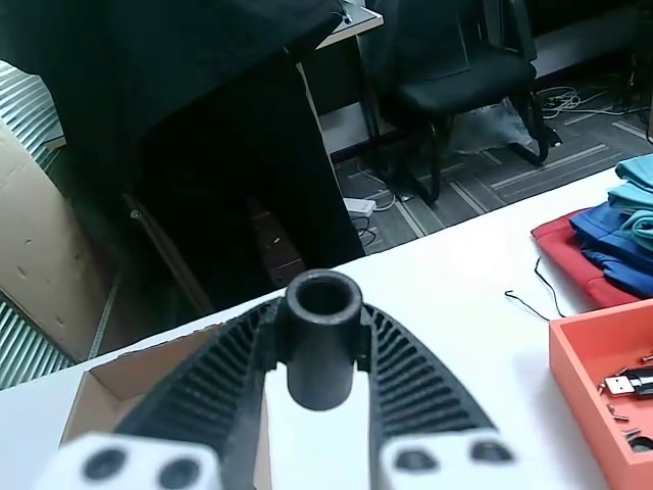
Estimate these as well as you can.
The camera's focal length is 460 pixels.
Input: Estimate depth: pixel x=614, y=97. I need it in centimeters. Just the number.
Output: 179.4
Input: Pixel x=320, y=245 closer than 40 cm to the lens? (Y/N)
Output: N
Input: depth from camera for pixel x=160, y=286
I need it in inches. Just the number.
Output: 65.5
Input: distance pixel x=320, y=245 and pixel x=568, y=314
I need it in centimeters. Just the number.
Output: 66.9
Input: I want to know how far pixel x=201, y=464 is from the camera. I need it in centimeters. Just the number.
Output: 7.3
